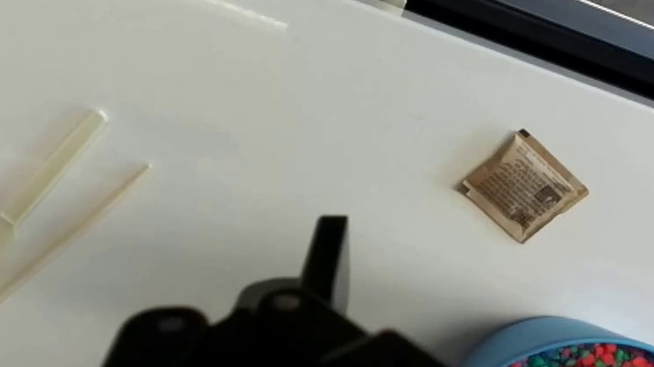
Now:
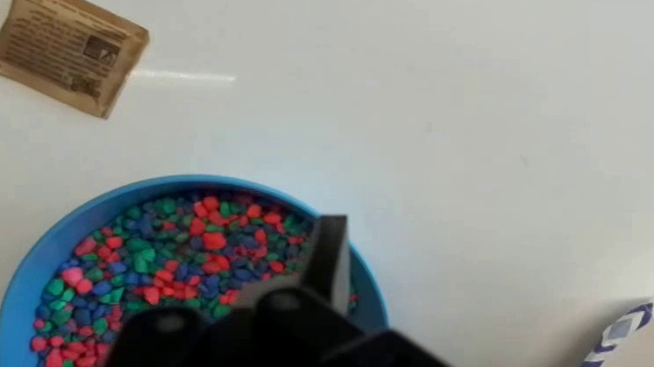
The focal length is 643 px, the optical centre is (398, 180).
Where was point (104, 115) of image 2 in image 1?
[523, 241]
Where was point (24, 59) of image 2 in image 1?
[490, 190]
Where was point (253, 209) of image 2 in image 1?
[639, 360]
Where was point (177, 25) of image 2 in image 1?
[609, 191]
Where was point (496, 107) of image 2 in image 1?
out of view
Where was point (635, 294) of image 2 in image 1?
out of view
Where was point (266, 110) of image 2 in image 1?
[641, 267]
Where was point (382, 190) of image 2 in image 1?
out of view
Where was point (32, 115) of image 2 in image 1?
[471, 228]
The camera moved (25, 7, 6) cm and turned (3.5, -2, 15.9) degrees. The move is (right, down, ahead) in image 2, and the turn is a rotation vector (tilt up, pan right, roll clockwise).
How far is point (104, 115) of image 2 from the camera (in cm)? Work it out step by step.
Same point in image 1: (523, 241)
Lens distortion: small
With the camera's turn undone = (523, 241) rotated by (-3.5, 2, -15.9) degrees = (565, 241)
Parallax in x = 565 - 104 = 461 px
Pixels from centre = 565 - 398 = 167 px
Depth = (focal length · move right - pixels from centre · move ahead) / parallax = (643 · 25 - 167 · 6) / 461 = (16075 - 1002) / 461 = 15073 / 461 = 32.7 cm
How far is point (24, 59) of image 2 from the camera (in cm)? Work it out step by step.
Same point in image 1: (490, 190)
Lens distortion: small
With the camera's turn undone = (490, 190) rotated by (-3.5, 2, -15.9) degrees = (518, 200)
Parallax in x = 518 - 24 = 494 px
Pixels from centre = 518 - 398 = 120 px
Depth = (focal length · move right - pixels from centre · move ahead) / parallax = (643 · 25 - 120 · 6) / 494 = (16075 - 720) / 494 = 15355 / 494 = 31.1 cm
